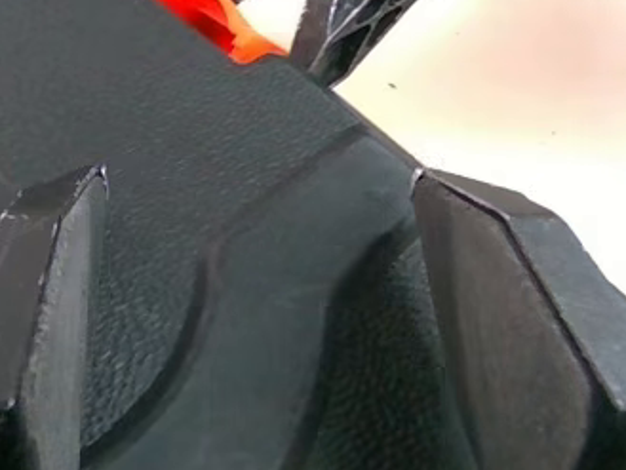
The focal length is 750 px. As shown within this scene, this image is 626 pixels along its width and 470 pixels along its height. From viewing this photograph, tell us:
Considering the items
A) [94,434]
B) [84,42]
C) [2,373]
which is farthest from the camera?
[84,42]

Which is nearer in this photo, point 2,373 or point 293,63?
point 2,373

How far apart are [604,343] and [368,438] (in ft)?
0.129

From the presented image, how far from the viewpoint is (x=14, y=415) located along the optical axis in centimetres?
5.9

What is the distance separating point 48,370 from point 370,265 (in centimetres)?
5.9

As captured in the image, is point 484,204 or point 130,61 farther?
point 130,61

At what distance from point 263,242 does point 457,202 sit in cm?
3.0

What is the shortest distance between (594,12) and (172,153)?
0.216 meters

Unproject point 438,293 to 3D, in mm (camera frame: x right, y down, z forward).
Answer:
(16, 8, 106)

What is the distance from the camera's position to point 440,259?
104 mm

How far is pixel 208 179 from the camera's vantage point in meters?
0.116

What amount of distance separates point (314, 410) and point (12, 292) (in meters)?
0.043

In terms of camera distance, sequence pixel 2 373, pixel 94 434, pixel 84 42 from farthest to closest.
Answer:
pixel 84 42
pixel 94 434
pixel 2 373

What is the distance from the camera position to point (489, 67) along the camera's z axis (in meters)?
0.249

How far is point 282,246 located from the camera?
113 mm

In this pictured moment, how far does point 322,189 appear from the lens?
12.1cm

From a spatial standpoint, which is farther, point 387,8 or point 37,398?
point 387,8

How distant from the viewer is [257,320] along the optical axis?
0.342 ft

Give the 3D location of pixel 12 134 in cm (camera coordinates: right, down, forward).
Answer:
(-4.6, -1.5, 11.1)

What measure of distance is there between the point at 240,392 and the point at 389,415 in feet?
0.065

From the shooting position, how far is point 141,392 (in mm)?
92

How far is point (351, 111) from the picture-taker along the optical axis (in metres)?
0.132

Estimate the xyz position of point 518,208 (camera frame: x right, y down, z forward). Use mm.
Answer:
(23, -3, 89)
